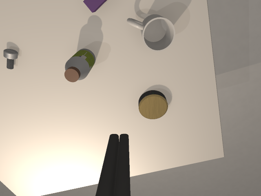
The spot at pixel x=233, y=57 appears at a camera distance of 128 cm.
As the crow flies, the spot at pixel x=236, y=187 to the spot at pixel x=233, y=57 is 160 cm.
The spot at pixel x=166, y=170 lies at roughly 188 cm from the camera.
